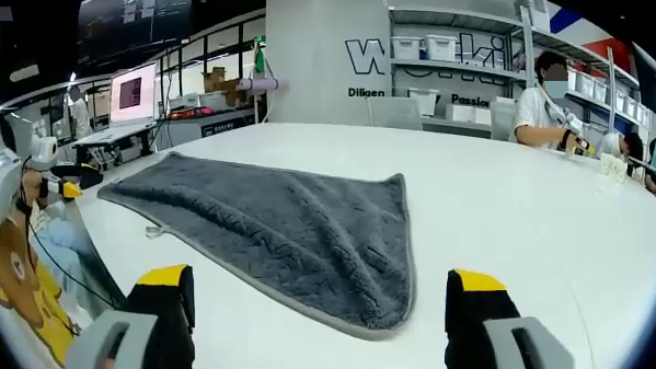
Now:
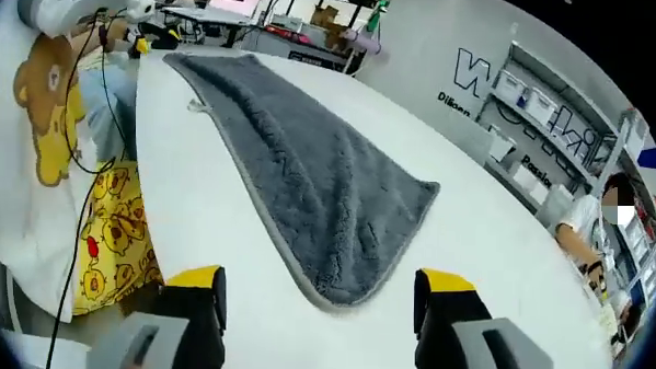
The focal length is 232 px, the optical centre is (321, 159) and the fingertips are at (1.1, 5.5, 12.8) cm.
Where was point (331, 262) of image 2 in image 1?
[364, 299]
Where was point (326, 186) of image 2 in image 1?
[312, 239]
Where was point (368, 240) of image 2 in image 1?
[378, 261]
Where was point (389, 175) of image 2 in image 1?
[355, 194]
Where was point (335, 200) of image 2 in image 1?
[328, 246]
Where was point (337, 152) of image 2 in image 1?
[301, 202]
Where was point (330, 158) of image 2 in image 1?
[296, 211]
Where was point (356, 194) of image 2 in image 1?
[341, 229]
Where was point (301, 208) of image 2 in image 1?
[306, 272]
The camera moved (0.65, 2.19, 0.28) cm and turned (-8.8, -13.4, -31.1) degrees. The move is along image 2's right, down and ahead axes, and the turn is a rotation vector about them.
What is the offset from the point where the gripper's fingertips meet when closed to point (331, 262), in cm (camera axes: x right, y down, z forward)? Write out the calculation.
Same point in image 1: (364, 299)
Lens distortion: too large to triangulate
Depth ≈ 18.4 cm
Right of the camera ≈ 0.9 cm
Down from the camera ≈ 8.8 cm
Offset = (right, down, depth) − fingertips = (0.9, 8.8, 18.4) − (1.1, 5.5, 12.8) = (-0.2, 3.3, 5.6) cm
If I closed now, would that point be between the fingertips? no
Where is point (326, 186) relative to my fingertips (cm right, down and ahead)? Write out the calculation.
Same point in image 1: (312, 239)
Lens distortion: too large to triangulate
Depth ≈ 28.2 cm
Right of the camera = (x − centre x) × depth ÷ focal length = (326 − 321) × 28.2 ÷ 232 = 0.6 cm
Down from the camera = (y − centre y) × depth ÷ focal length = (186 − 159) × 28.2 ÷ 232 = 3.3 cm
Offset = (right, down, depth) − fingertips = (0.6, 3.3, 28.2) − (1.1, 5.5, 12.8) = (-0.5, -2.2, 15.4) cm
If I closed now, would that point be between the fingertips? no
